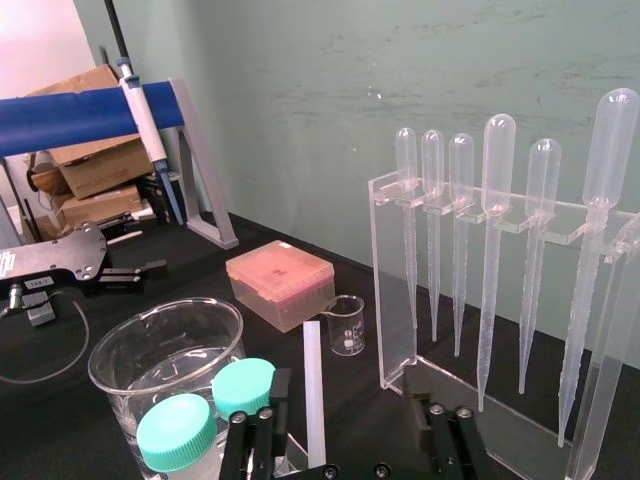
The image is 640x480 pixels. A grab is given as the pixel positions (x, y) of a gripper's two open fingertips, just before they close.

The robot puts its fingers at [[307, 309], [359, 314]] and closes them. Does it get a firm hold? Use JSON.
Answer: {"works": false, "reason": "slips"}

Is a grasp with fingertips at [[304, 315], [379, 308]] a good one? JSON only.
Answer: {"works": false, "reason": "slips"}

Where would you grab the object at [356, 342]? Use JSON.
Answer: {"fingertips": [[314, 333], [375, 326]]}

